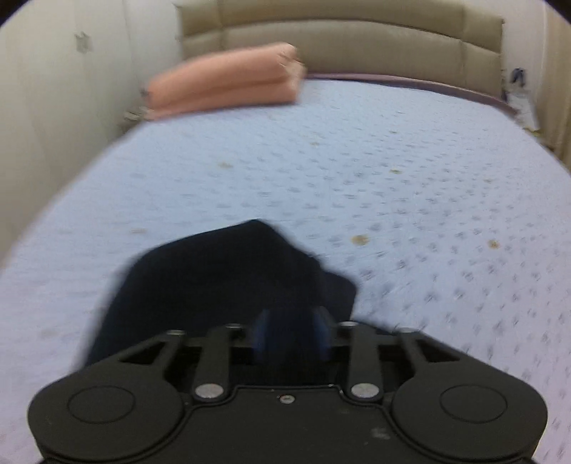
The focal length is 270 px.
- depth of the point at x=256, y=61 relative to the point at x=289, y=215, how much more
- 376 mm
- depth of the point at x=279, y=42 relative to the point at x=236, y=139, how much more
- 470 mm
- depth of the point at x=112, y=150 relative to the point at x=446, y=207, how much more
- 332 mm
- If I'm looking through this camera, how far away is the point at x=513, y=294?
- 268 mm
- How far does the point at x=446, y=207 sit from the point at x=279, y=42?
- 1303 mm
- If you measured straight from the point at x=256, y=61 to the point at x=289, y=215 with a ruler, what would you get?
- 746 mm
